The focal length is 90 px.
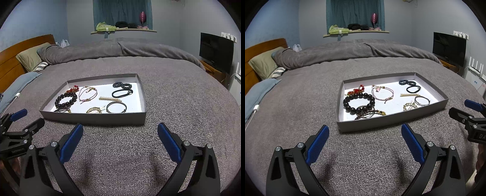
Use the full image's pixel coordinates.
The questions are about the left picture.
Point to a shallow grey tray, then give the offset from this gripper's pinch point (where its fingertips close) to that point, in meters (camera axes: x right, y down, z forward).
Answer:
[93, 119], offset (-0.054, 0.005, 0.052)

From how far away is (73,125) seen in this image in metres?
0.192

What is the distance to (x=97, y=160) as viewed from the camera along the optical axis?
127mm

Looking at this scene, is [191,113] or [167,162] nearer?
[167,162]

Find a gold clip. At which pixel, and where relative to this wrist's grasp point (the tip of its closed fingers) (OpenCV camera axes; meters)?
(95, 110), offset (-0.064, -0.006, 0.102)

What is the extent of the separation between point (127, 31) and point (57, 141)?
7.850 feet

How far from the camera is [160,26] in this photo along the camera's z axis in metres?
1.594

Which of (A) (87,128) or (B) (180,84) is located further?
(B) (180,84)

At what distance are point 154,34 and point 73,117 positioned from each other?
2.464m

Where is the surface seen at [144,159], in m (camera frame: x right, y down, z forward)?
(0.043, 0.102, 0.127)

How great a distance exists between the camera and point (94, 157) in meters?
0.132

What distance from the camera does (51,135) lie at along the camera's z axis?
167 mm

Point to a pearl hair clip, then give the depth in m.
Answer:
(110, 98), 0.263 m

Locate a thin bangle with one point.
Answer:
(116,107)

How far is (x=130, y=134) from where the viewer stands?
0.166 metres

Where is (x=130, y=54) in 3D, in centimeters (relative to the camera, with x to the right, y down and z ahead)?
(8.9, -35.5, 69.4)

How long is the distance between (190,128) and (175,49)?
76.5cm

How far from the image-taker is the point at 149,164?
0.393 ft

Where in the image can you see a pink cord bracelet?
(88, 93)

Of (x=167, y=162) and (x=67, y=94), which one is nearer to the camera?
(x=167, y=162)

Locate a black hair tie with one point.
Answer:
[122,93]

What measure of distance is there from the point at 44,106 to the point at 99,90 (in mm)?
198

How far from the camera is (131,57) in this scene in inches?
25.97
